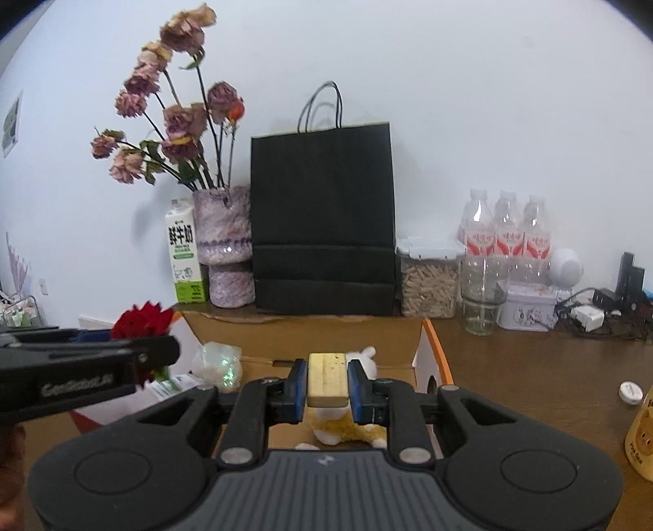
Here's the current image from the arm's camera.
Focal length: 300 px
Q: Report the point-to-point distance between the surface at (219,402) and the surface at (564,396). (Unit: cm)
A: 37.2
Q: Report the point-to-point distance between the surface at (309,313) and the surface at (517,153). (Unit: cm)
A: 50.6
Q: Report the point-to-point distance between the surface at (538,358) and the surface at (563,362). (Unit: cm)
A: 4.1
Q: What distance separates the surface at (192,216) from the camera (cm)?
A: 57.3
Q: How far does the surface at (517,153) lie from the point of view of this shot (cm)?
A: 45.0
Q: Which is at a greater distance from the camera, the surface at (563,362) or the surface at (309,313)?
A: surface at (309,313)
